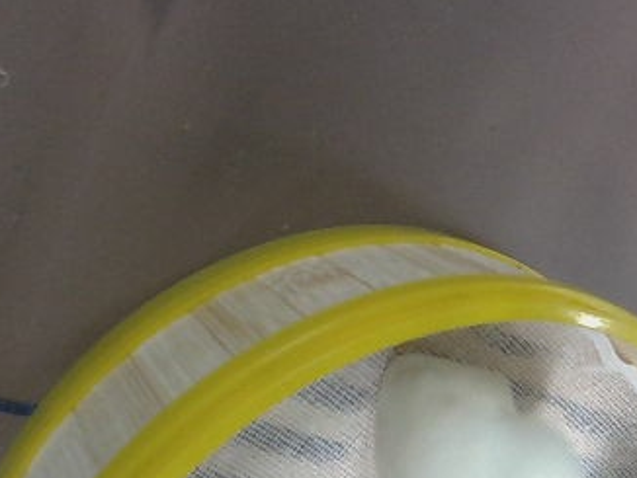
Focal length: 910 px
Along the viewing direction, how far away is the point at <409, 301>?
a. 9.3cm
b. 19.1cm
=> b
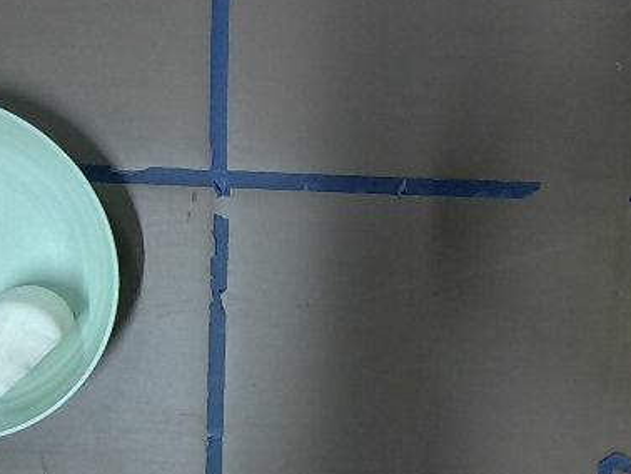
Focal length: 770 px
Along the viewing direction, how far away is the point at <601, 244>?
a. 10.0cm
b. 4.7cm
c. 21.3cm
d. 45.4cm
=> d
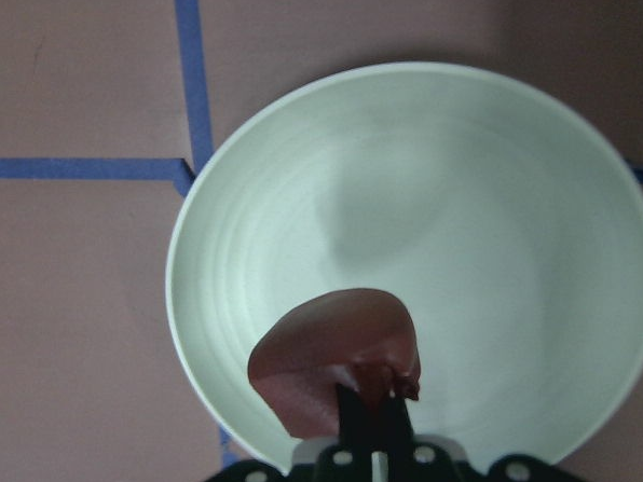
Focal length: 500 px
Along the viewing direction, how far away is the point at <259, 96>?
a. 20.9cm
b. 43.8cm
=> a
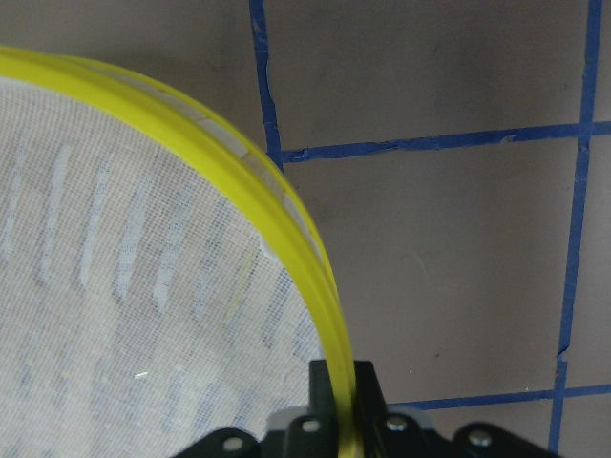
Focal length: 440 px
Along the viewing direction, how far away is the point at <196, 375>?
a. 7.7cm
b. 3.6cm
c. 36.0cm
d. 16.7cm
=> d
